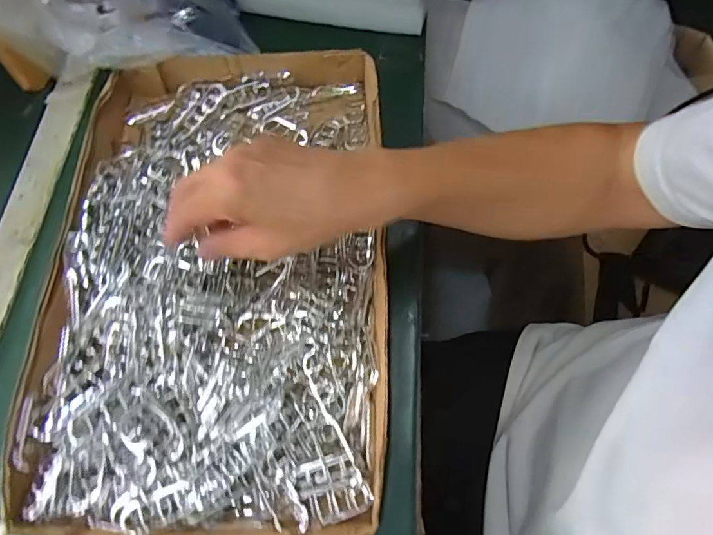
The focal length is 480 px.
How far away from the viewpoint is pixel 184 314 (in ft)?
1.249

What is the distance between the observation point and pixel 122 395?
348 millimetres

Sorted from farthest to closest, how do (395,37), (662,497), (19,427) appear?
(395,37)
(19,427)
(662,497)

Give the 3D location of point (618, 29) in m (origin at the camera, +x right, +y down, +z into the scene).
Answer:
(0.500, -0.452, 0.962)

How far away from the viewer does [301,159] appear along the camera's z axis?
314mm

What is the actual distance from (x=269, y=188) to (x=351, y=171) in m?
0.055

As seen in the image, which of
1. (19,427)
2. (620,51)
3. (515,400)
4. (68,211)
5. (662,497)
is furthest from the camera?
(620,51)

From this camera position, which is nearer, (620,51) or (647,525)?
(647,525)

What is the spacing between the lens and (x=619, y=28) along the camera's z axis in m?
0.961

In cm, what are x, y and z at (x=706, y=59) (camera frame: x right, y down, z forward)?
(66.6, -39.4, 95.9)

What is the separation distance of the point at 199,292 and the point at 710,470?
363 mm

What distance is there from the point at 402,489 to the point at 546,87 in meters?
0.922

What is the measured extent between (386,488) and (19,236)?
38.9 centimetres

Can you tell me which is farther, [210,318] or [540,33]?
[540,33]

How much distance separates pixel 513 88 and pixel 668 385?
84.7 cm

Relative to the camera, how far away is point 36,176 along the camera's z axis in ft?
1.500

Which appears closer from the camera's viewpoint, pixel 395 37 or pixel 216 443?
pixel 216 443

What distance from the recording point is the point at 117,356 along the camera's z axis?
14.33 inches

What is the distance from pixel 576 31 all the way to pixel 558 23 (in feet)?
0.127

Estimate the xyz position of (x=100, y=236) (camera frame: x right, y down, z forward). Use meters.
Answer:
(-0.214, -0.025, 0.401)

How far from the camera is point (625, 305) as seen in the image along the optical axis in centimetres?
63.3

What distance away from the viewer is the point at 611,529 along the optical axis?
31.6 centimetres

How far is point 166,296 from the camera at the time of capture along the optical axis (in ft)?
1.265
